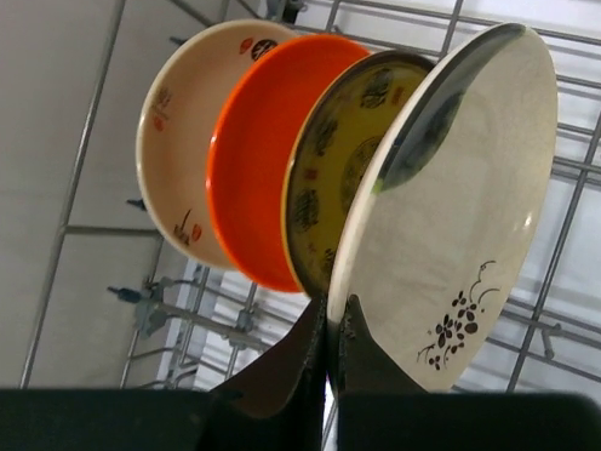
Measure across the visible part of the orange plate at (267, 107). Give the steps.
Physical size ≈ 12.6 cm
Opposite edges: (239, 268), (307, 35)
Size in pixels = √((307 - 239)² + (268 - 35)²) = 243 px
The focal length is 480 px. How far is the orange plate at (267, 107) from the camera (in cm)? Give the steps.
Distance = focal length × physical size / size in pixels = 480 × 12.6 / 243 = 24.9 cm
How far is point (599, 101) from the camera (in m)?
0.32
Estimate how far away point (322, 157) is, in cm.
24.3
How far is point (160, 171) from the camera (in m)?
0.26
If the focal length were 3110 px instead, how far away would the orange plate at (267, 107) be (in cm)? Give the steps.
Distance = focal length × physical size / size in pixels = 3110 × 12.6 / 243 = 161.3 cm
